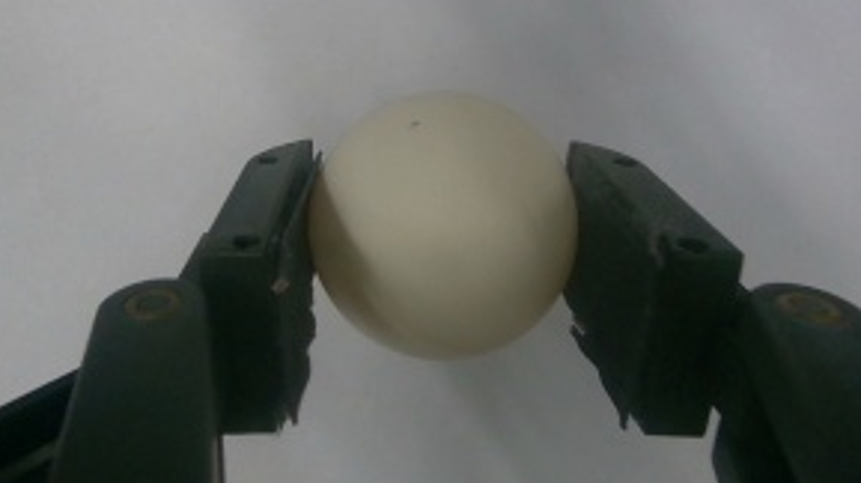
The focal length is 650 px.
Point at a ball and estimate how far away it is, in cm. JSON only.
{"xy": [442, 210], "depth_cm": 7.2}
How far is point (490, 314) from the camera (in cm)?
7.3
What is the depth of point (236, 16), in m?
0.169
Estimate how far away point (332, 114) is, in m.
0.167
